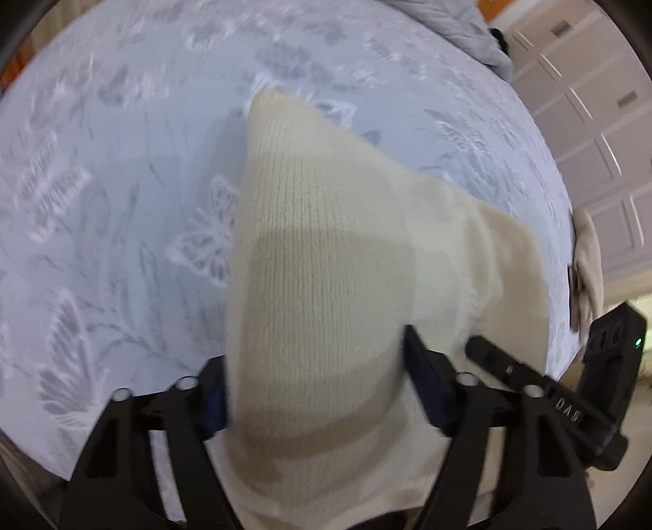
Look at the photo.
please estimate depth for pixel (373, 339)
about 0.099m

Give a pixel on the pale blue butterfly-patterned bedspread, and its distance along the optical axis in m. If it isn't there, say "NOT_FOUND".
(122, 204), 0.135m

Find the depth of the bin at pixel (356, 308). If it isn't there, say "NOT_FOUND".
NOT_FOUND

